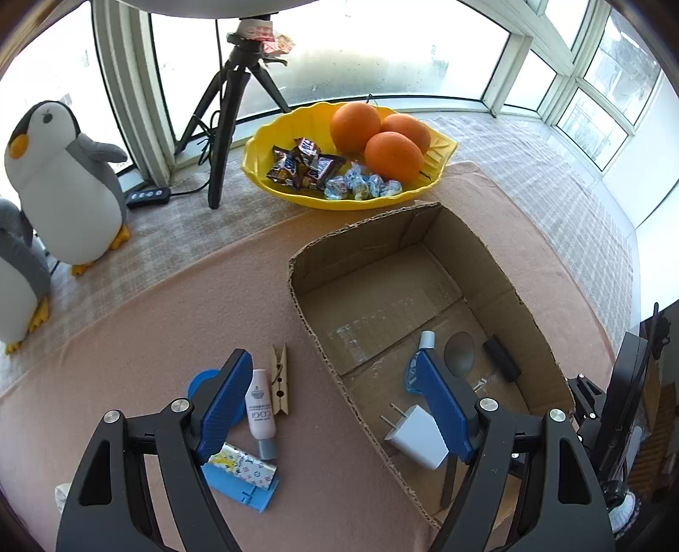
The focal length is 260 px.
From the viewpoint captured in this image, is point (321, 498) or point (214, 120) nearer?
point (321, 498)

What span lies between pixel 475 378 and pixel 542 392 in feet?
0.261

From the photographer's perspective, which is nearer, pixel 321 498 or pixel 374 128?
pixel 321 498

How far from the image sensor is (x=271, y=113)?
346mm

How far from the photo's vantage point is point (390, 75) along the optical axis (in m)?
0.390

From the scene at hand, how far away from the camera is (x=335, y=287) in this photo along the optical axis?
0.235 metres

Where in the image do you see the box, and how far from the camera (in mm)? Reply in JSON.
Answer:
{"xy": [428, 225], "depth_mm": 249}

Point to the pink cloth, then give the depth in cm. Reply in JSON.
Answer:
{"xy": [169, 323], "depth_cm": 20.5}

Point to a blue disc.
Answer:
(197, 381)

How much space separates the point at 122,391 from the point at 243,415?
0.412 ft

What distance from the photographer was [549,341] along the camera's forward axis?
241 millimetres

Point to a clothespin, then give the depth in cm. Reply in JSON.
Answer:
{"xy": [279, 377], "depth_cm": 18.9}

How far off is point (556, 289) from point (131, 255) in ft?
1.851

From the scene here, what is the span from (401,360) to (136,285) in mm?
274

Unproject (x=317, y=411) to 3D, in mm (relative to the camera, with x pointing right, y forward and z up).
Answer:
(-14, 189, -103)

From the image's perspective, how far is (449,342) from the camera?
0.720 feet

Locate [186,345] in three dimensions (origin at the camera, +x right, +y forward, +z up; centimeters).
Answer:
(-13.0, 19.9, -5.5)

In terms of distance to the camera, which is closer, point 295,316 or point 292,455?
point 292,455

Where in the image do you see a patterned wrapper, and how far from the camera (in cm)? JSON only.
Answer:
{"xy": [243, 473], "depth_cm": 14.6}

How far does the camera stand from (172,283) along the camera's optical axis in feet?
0.732

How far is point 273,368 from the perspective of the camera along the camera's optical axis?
191 mm

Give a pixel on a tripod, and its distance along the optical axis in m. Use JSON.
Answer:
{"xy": [233, 106], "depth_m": 0.208}

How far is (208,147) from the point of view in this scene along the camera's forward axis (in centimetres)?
25.1
